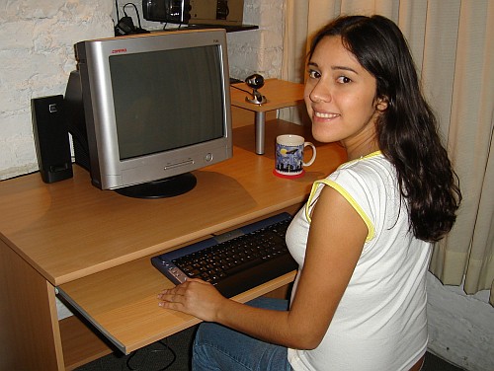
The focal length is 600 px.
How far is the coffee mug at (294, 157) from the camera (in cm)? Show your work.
Endpoints: (293, 134), (293, 176)
Real size: about 12.8 cm
Size in the image = 176 - 134 = 42 px
Depth = focal length * real size / size in the image = 600 * 12.8 / 42 = 182.9 cm
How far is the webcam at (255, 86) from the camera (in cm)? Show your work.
Endpoints: (254, 73), (258, 104)
Real size: about 10.9 cm
Size in the image = sqrt((258 - 254)^2 + (104 - 73)^2) = 31 px
Depth = focal length * real size / size in the image = 600 * 10.9 / 31 = 211.0 cm
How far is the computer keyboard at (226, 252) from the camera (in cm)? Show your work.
Endpoints: (152, 265), (292, 217)
Real size: about 37.5 cm
Size in the image = sqrt((292 - 152)^2 + (265 - 217)^2) = 148 px
Depth = focal length * real size / size in the image = 600 * 37.5 / 148 = 152.0 cm
